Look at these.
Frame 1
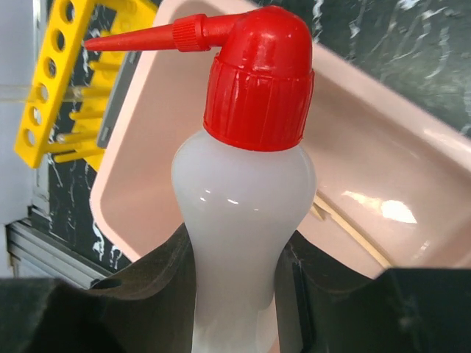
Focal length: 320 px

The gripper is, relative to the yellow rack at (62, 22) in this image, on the right.
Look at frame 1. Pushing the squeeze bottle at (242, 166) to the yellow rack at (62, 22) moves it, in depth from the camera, farther
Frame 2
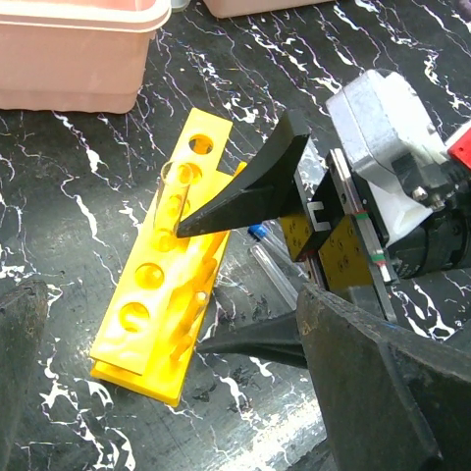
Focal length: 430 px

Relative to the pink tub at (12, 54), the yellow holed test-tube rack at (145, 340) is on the right in the image.
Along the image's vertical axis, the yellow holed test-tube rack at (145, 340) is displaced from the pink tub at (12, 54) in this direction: down.
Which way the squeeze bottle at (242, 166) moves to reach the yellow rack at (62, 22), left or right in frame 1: left.
